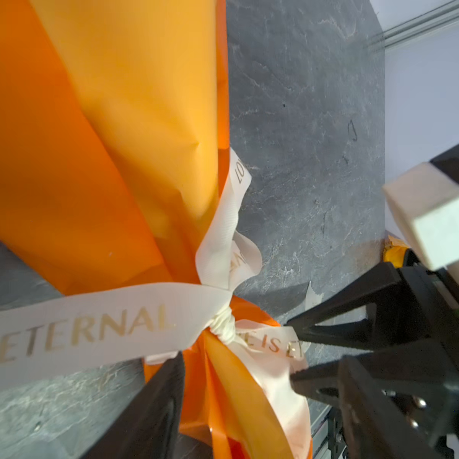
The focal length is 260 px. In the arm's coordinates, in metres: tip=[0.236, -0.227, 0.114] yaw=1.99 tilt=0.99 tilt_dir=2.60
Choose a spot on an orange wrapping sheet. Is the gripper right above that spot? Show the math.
Orange wrapping sheet: at (98, 110)
Going straight down, the gripper lands at: (120, 318)
Gap right in the picture ≈ -0.037 m
Gap up in the picture ≈ 0.091 m
Picture right, in the arm's axes = (cos(yaw), sin(yaw)) = (cos(1.99), sin(1.99)) = (-0.407, 0.913)
Picture up, in the arm's axes = (-sin(yaw), cos(yaw)) = (-0.913, -0.407)
Move = gap right × picture right + gap up × picture up = -0.037 × (-0.407, 0.913) + 0.091 × (-0.913, -0.407) = (-0.068, -0.071) m
Target = tip + move = (0.236, -0.227) + (-0.068, -0.071) = (0.168, -0.298) m
Length of the move = √((-0.068)² + (-0.071)²) = 0.098 m
Lined up (within 0.02 m)? 0.098 ≥ 0.02, so no
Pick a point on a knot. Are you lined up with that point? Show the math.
Knot: at (221, 322)
Going straight down, the gripper lands at: (120, 318)
Gap right in the picture ≈ 0.024 m
Gap up in the picture ≈ 0.004 m
Picture right, in the arm's axes = (cos(yaw), sin(yaw)) = (cos(1.99), sin(1.99)) = (-0.407, 0.913)
Picture up, in the arm's axes = (-sin(yaw), cos(yaw)) = (-0.913, -0.407)
Move = gap right × picture right + gap up × picture up = 0.024 × (-0.407, 0.913) + 0.004 × (-0.913, -0.407) = (-0.013, 0.020) m
Target = tip + move = (0.236, -0.227) + (-0.013, 0.020) = (0.223, -0.207) m
Length of the move = √((-0.013)² + 0.020²) = 0.024 m
Lined up (within 0.02 m)? 0.024 ≥ 0.02, so no
